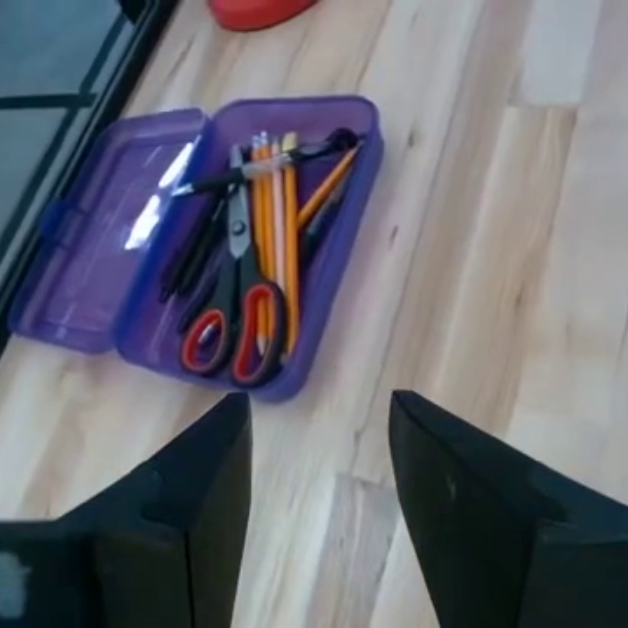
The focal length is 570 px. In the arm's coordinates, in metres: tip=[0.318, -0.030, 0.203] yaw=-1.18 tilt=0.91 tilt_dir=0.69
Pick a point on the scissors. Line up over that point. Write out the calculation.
Scissors: at (222, 337)
Spot straight below the gripper: (448, 549)
Gap right in the picture: about -0.119 m
Gap up in the picture: about 0.130 m
Picture right, in the arm's axes = (cos(yaw), sin(yaw)) = (cos(-1.18), sin(-1.18)) = (0.381, -0.925)
Picture up, in the arm's axes = (-sin(yaw), cos(yaw)) = (0.925, 0.381)
Move = gap right * picture right + gap up * picture up = -0.119 * (0.381, -0.925) + 0.130 * (0.925, 0.381) = (0.075, 0.160) m
Target = tip + move = (0.318, -0.030) + (0.075, 0.160) = (0.393, 0.130) m
Distance to move = sqrt(0.075^2 + 0.160^2) = 0.177 m
Lined up already (within 0.02 m)? 0.177 >= 0.02, so no
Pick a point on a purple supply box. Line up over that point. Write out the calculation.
Purple supply box: at (89, 307)
Spot straight below the gripper: (448, 549)
Gap right in the picture: about -0.251 m
Gap up in the picture: about 0.192 m
Picture right, in the arm's axes = (cos(yaw), sin(yaw)) = (cos(-1.18), sin(-1.18)) = (0.381, -0.925)
Picture up, in the arm's axes = (-sin(yaw), cos(yaw)) = (0.925, 0.381)
Move = gap right * picture right + gap up * picture up = -0.251 * (0.381, -0.925) + 0.192 * (0.925, 0.381) = (0.082, 0.305) m
Target = tip + move = (0.318, -0.030) + (0.082, 0.305) = (0.400, 0.275) m
Distance to move = sqrt(0.082^2 + 0.305^2) = 0.316 m
Lined up already (within 0.02 m)? 0.316 >= 0.02, so no
